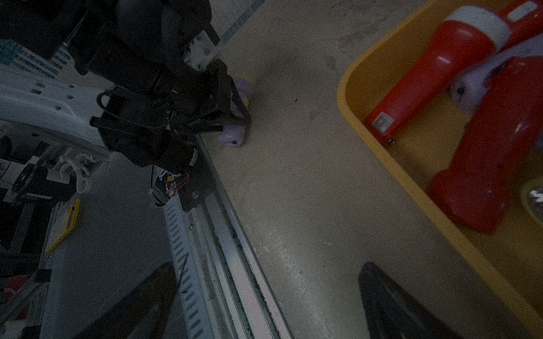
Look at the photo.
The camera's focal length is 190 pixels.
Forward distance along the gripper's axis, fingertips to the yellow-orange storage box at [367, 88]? 16.8 centimeters
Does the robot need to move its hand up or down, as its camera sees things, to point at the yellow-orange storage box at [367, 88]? Up
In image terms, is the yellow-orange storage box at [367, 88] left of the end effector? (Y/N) N
